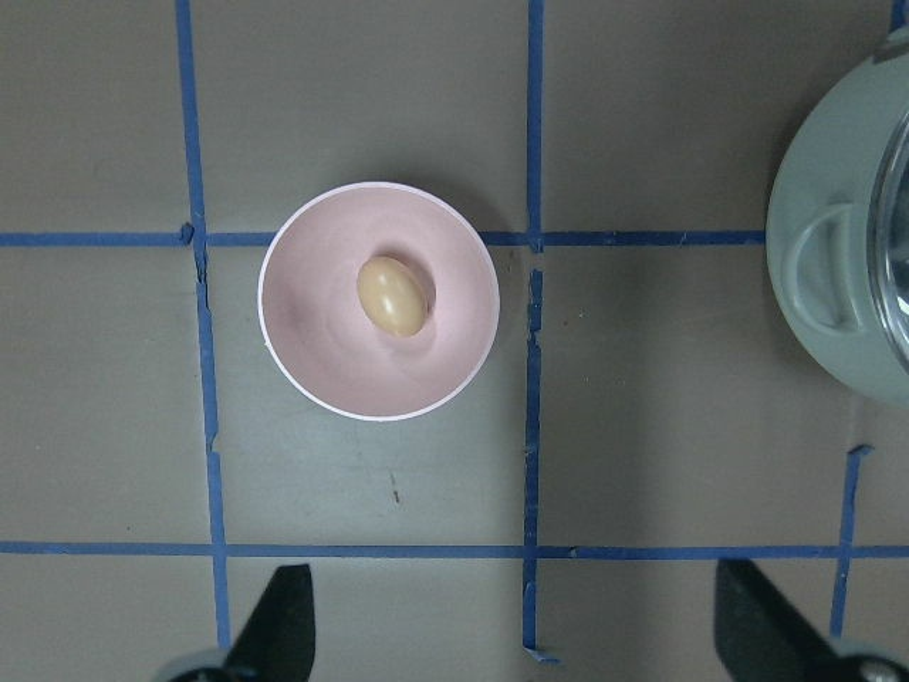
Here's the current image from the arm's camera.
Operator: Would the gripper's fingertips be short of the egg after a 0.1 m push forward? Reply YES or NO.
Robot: YES.
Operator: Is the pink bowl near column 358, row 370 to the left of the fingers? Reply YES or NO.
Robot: YES.
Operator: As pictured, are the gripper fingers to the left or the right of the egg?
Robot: right
